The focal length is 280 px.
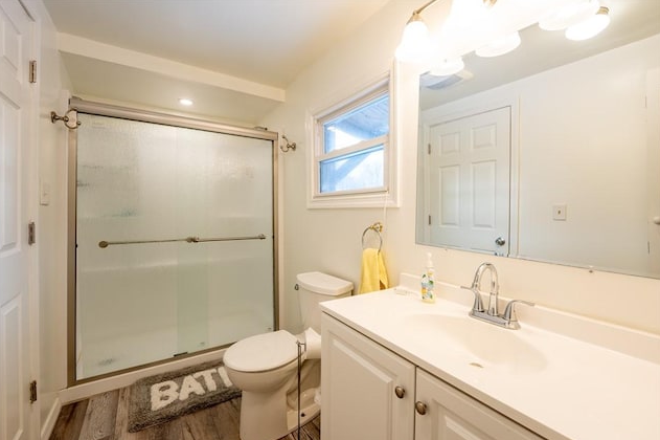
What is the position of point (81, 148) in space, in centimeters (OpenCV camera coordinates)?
(-159, -46, 179)

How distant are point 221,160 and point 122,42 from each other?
0.92m

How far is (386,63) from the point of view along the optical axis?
1429 millimetres

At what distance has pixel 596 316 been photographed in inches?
31.3

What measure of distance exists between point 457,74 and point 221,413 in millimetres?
2130

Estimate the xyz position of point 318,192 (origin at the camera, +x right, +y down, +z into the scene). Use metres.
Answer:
(-0.08, -0.20, 2.03)

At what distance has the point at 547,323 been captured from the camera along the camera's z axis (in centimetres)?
87

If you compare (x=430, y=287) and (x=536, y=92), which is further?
(x=430, y=287)

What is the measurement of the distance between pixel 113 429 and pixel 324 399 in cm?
129

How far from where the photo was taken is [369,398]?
0.87 m

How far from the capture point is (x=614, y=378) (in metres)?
0.63

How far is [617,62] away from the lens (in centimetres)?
77

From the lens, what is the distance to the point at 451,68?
117 cm

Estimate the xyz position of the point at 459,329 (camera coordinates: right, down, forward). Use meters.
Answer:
(0.45, 0.38, 0.98)

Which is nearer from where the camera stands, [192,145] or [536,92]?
[536,92]

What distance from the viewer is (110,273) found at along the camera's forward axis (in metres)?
1.91

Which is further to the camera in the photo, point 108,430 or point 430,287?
point 108,430

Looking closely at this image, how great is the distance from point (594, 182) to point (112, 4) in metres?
2.23

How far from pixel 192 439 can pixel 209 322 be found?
0.95 meters

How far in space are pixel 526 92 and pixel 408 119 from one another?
480 mm

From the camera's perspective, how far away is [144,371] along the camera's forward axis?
1973 mm

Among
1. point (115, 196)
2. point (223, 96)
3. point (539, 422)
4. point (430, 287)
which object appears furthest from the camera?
point (223, 96)

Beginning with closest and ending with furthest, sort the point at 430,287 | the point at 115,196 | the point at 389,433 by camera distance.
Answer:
the point at 389,433, the point at 430,287, the point at 115,196
